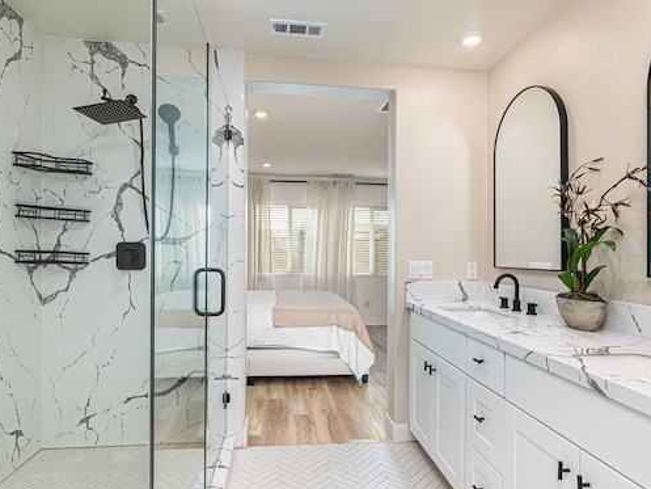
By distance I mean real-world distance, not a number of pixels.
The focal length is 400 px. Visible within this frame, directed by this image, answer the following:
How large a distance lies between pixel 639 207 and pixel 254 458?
2.27 metres

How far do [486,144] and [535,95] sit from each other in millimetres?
506

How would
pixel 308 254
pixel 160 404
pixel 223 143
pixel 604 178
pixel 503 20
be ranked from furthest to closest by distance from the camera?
pixel 308 254, pixel 223 143, pixel 503 20, pixel 604 178, pixel 160 404

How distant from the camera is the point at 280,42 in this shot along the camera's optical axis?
88.9 inches

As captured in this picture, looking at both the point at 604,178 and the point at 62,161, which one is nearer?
the point at 604,178

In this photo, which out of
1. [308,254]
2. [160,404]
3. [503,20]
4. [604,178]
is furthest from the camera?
[308,254]

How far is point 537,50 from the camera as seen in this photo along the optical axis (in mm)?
2087

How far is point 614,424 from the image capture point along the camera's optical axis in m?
0.99

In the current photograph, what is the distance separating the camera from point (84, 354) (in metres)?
2.27

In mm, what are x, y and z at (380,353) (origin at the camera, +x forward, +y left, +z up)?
(4856, -667, -1314)

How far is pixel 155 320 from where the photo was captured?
3.99 feet

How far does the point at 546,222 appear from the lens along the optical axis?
202 cm

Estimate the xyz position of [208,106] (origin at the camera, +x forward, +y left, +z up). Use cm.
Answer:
(211, 62, 73)

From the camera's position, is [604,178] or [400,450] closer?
[604,178]

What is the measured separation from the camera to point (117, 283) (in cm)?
230

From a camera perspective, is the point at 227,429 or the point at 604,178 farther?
the point at 227,429

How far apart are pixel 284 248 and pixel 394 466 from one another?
4609 mm

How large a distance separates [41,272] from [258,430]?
164cm

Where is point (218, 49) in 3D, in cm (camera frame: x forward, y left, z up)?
(236, 64, 116)

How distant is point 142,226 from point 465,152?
205 centimetres

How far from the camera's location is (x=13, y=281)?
2.06 metres

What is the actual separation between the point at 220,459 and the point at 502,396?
1.51 meters

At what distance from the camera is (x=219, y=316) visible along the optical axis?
7.41 ft
